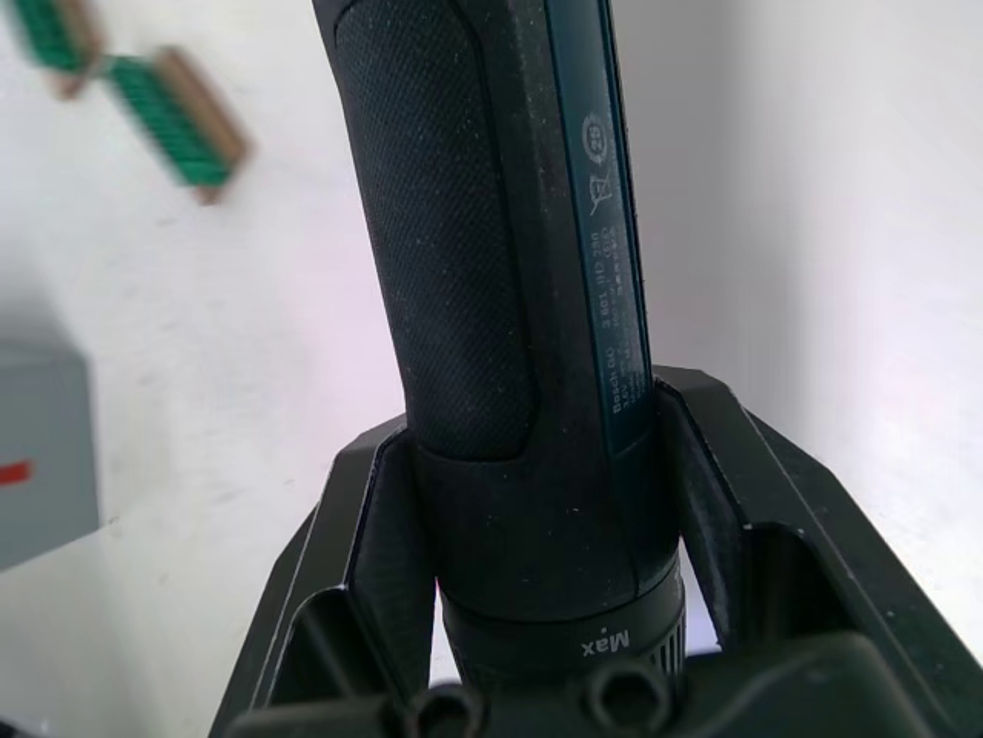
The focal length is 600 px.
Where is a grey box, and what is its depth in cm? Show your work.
Position in the image: (39, 446)
Opposite edges: (49, 346), (49, 549)
Apparent span = 549 − 346 = 203 px
Physical span ≈ 8.0 cm
Depth = focal length × physical span / apparent span = 600 × 8.0 / 203 = 23.6 cm
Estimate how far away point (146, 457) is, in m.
0.215
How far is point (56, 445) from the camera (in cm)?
22.4
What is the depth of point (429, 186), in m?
0.068
